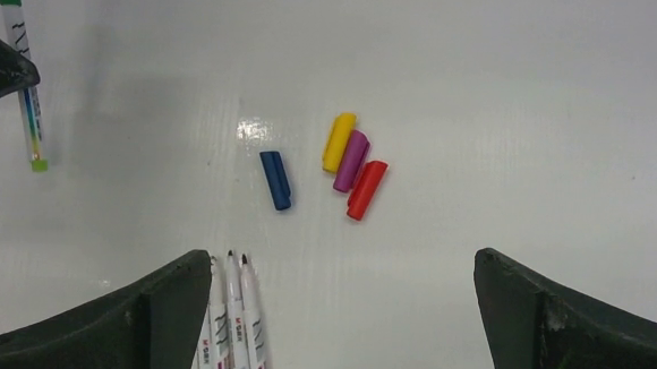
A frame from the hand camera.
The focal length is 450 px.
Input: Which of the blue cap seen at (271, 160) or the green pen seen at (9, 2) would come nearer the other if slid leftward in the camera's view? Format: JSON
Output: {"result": "the blue cap"}
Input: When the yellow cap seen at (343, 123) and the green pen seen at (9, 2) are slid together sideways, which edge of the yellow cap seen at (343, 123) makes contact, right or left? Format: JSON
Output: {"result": "left"}
